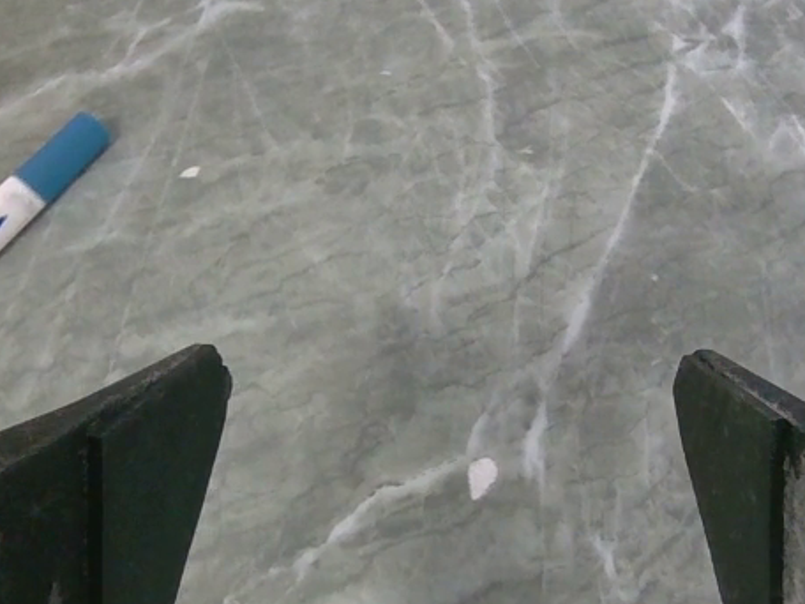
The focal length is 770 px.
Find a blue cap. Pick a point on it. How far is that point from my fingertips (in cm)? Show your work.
Where the fingertips would meet: at (448, 370), depth ≈ 14.9 cm
Blue cap: at (60, 161), depth ≈ 23.4 cm
Forward = object depth - fingertip depth = 23.4 - 14.9 = 8.5 cm
Right of the fingertips ≈ -12.3 cm
Down from the fingertips ≈ -5.3 cm
Distance = sqrt(forward^2 + right^2 + down^2) = sqrt(8.5^2 + (-12.3)^2 + (-5.3)^2) = 15.9 cm
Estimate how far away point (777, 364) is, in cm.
22.3
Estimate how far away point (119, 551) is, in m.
0.107
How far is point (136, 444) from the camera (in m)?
0.112
